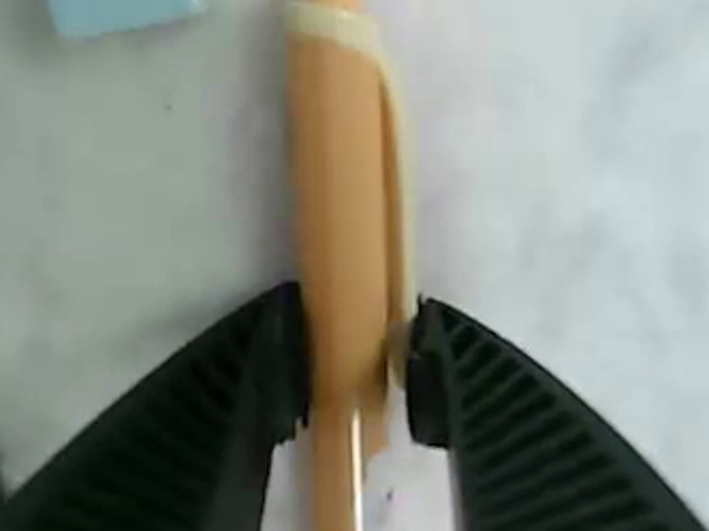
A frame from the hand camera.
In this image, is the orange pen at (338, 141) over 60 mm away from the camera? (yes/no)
Yes
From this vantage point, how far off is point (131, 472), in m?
0.103 m
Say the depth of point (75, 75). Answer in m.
0.138 m
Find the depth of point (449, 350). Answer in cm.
12.3 cm
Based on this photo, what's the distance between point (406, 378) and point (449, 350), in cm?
1.0 cm
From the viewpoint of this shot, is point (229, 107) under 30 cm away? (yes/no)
Yes
